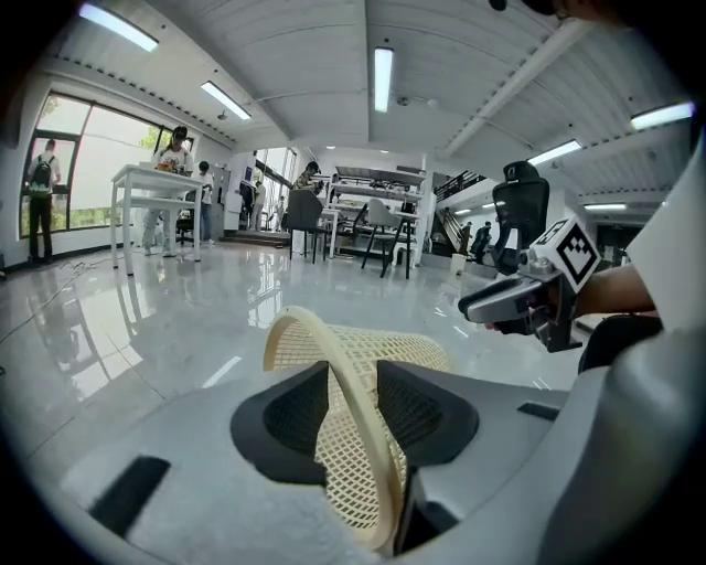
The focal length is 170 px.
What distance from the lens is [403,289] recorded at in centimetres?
134.3

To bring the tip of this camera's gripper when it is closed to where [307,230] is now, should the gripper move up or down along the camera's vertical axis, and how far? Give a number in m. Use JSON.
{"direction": "up", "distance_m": 0.614}

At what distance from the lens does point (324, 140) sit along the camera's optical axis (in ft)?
10.988

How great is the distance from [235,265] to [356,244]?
7.954ft

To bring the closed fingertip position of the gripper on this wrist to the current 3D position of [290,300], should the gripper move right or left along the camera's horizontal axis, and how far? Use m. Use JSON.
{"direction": "left", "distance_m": 0.325}

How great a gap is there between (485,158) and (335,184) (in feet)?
12.155

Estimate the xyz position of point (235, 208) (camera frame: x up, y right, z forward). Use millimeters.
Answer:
(1943, -3171, 3801)

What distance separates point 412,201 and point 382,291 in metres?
3.031

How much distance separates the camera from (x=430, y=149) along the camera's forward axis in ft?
10.257

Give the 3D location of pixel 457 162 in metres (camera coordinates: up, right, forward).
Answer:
(2.905, 2.623, 3.239)

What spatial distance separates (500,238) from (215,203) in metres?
5.217

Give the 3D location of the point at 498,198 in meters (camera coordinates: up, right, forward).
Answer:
(0.675, 1.214, 1.038)

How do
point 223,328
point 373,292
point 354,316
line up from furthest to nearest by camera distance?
point 373,292 → point 354,316 → point 223,328

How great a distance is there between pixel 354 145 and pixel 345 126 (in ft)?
1.701

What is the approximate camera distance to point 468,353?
52.8cm

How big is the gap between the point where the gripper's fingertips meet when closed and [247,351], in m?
0.461

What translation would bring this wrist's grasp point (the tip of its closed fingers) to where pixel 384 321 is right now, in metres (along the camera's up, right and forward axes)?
(-0.142, 0.141, 0.634)

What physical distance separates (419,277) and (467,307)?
6.516 ft

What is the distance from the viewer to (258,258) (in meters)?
1.879

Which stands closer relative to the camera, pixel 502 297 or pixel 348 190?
pixel 502 297

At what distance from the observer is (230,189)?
143.68 inches

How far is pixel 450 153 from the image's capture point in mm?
3012

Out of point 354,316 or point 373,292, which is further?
point 373,292

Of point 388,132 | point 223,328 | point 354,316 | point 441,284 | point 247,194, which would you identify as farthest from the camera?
point 247,194

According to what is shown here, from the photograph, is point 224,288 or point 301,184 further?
point 301,184

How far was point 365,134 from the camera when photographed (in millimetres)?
2983

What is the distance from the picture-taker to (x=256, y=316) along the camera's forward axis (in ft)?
2.026
